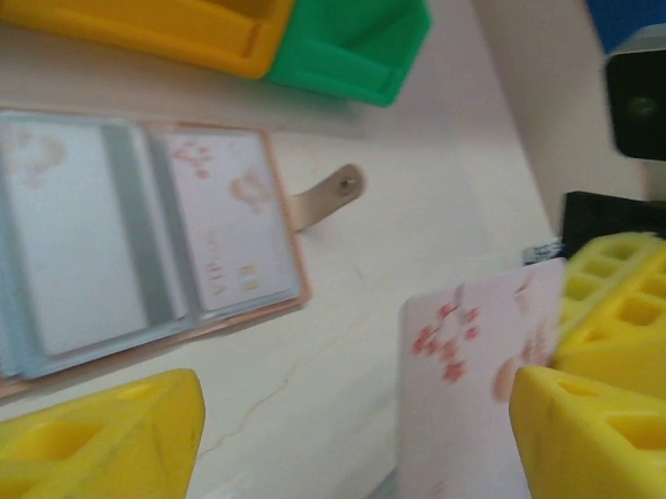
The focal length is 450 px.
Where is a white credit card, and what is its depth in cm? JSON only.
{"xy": [231, 215], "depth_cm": 22.5}
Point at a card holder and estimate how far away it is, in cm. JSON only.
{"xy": [132, 234], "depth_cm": 18.4}
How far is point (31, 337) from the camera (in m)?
0.151
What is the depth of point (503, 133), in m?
0.591
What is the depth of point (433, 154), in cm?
42.6
